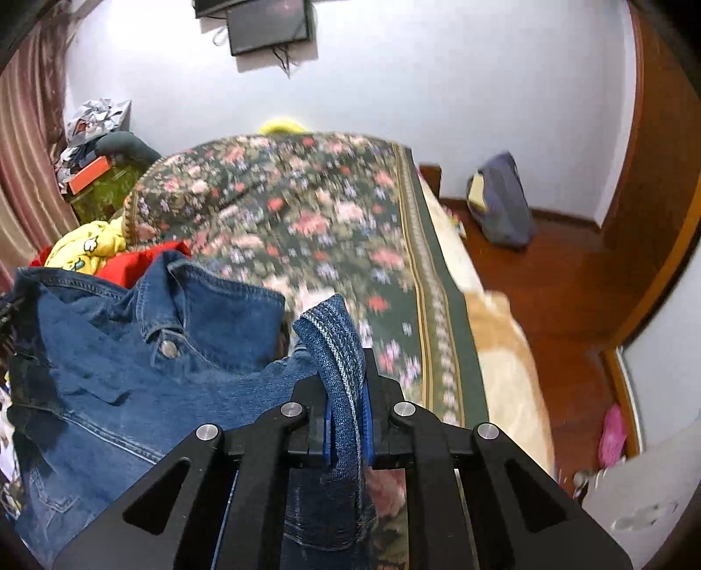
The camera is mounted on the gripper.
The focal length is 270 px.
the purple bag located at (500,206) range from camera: 109.0cm
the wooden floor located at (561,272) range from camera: 102.4cm
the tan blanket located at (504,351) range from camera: 24.9cm
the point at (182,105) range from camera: 103.9cm
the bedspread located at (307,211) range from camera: 46.1cm
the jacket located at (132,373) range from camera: 20.7cm
